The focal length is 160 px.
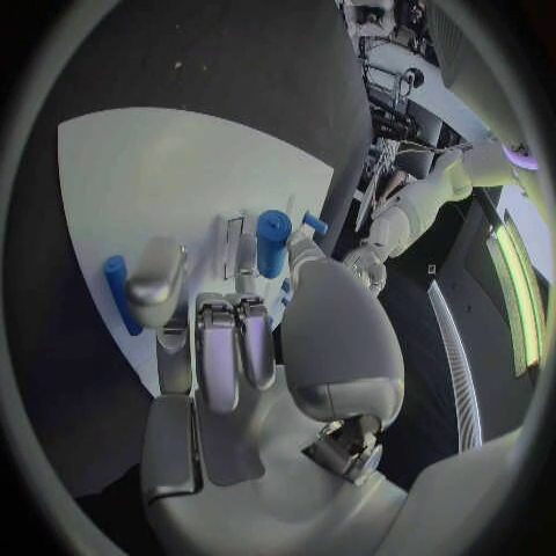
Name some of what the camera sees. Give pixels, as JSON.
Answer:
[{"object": "upright blue block", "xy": [273, 242]}, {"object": "blue peg", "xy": [115, 291]}]

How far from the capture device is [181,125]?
0.231 ft

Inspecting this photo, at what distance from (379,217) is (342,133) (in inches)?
8.22

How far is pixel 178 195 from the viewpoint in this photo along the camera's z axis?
0.09 m

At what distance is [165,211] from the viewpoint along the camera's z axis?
89 millimetres

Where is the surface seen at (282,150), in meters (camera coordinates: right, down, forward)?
(0.008, -0.116, 0.156)

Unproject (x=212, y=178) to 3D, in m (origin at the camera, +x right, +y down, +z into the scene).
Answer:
(-0.050, -0.062, 0.109)

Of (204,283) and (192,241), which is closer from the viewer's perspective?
(192,241)

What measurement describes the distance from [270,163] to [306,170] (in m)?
0.09

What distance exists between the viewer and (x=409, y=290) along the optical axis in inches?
69.28

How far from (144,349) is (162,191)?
11.8 cm

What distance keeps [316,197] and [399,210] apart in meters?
0.26

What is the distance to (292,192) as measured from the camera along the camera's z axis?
0.689 feet

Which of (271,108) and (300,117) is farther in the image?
(300,117)

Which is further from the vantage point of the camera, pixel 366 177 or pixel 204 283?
pixel 366 177

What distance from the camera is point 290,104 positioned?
130 mm

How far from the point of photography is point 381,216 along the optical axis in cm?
35.8

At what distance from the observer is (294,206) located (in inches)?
9.16
